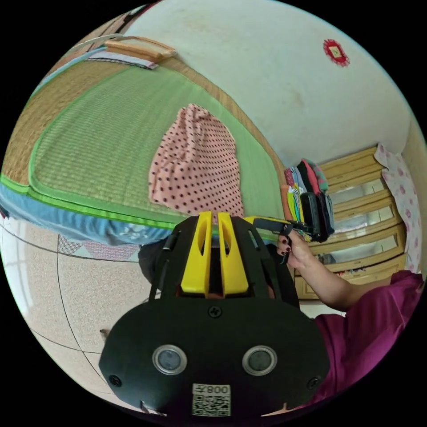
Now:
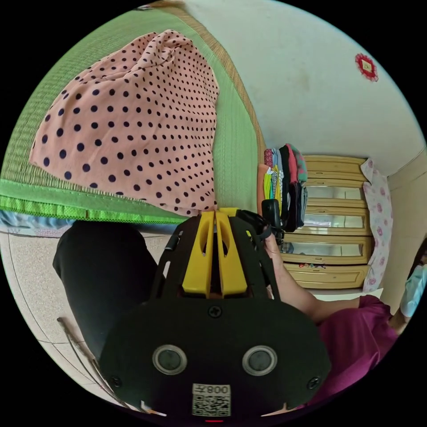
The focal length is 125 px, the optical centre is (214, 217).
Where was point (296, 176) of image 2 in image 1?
[318, 187]
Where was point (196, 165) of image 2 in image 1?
[233, 199]
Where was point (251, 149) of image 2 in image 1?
[270, 175]
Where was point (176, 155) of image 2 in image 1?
[221, 195]
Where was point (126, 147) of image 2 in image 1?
[200, 195]
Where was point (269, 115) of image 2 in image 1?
[279, 139]
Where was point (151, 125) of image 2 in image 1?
[207, 182]
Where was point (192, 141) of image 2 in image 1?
[228, 185]
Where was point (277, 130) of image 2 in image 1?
[290, 149]
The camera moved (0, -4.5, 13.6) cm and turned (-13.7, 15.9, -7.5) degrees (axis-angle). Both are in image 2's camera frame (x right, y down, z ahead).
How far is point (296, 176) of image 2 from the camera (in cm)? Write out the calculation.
Same point in image 1: (318, 187)
Lens distortion: too large to triangulate
Depth by eye ≈ 106.9 cm
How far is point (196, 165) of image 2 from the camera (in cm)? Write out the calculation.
Same point in image 1: (233, 199)
Lens distortion: small
With the camera's turn undone = (233, 199) rotated by (13.7, -15.9, 7.5) degrees = (202, 167)
Shift in x = 202 − 196 = 6 px, too small to triangulate
Depth by eye ≈ 21.4 cm
